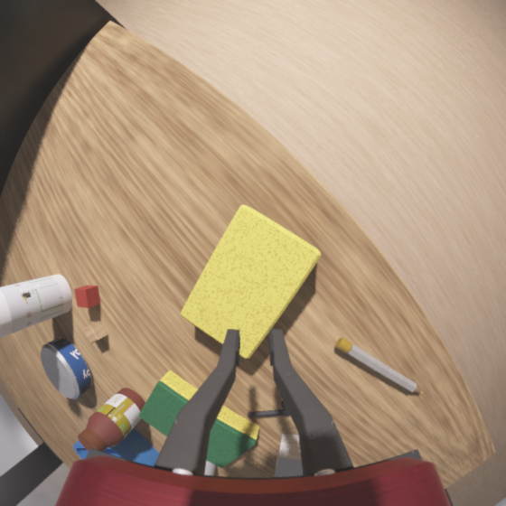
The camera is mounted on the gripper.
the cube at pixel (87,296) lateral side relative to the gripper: left
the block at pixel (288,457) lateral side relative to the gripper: right
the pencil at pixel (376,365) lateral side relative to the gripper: right
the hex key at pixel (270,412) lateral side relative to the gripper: right
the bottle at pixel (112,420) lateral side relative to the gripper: left
